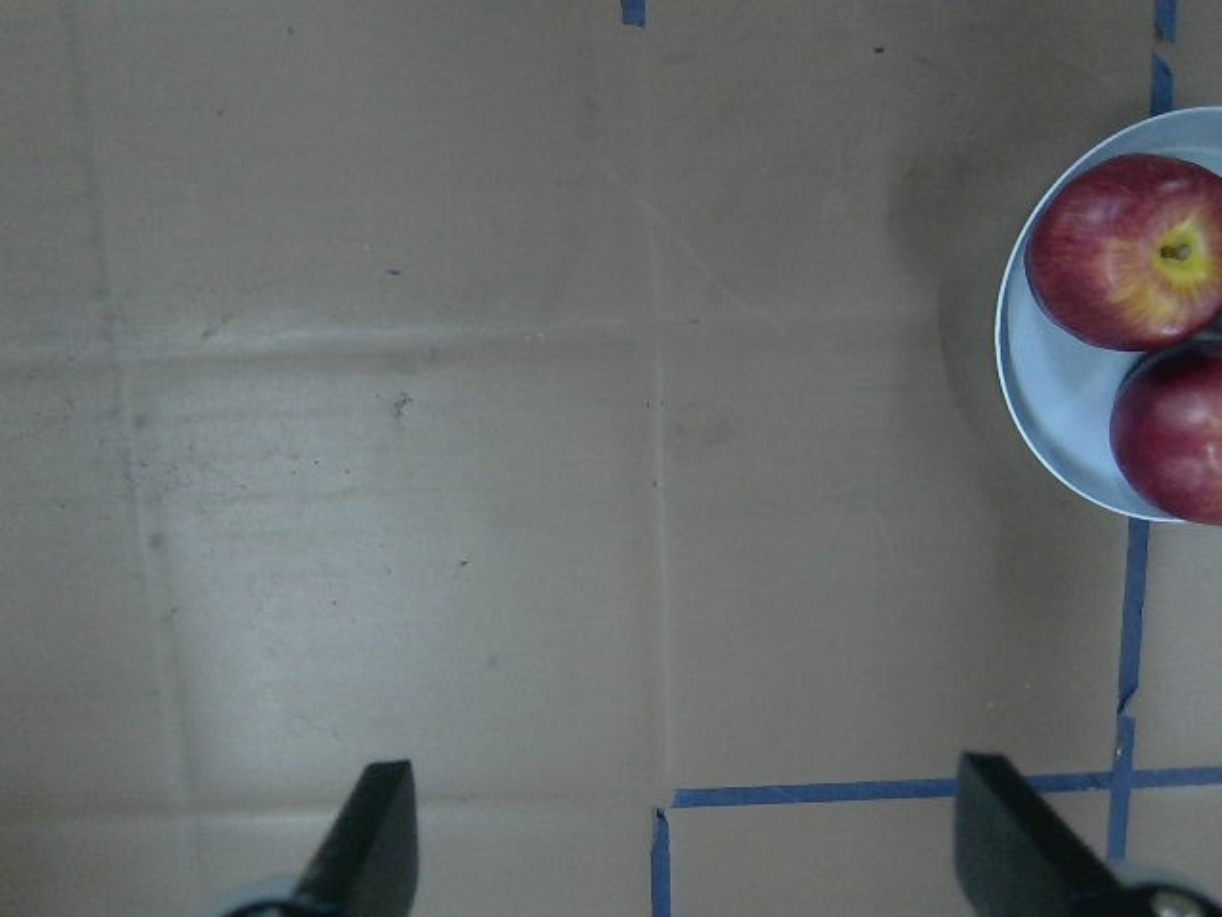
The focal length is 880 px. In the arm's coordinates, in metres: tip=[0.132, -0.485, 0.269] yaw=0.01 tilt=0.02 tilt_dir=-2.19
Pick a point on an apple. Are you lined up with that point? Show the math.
Apple: at (1127, 243)
Spot straight below the gripper: (648, 520)
Offset right in the picture: about 0.184 m
Offset up in the picture: about 0.119 m
Picture right, in the arm's axes = (cos(yaw), sin(yaw)) = (cos(0.01), sin(0.01)) = (1.000, 0.010)
Picture up, in the arm's axes = (-sin(yaw), cos(yaw)) = (-0.010, 1.000)
Move = offset right * picture right + offset up * picture up = 0.184 * (1.000, 0.010) + 0.119 * (-0.010, 1.000) = (0.183, 0.121) m
Target = tip + move = (0.132, -0.485) + (0.183, 0.121) = (0.315, -0.364) m
Distance to move = sqrt(0.183^2 + 0.121^2) = 0.219 m
Lined up (within 0.02 m)? 0.219 >= 0.02, so no
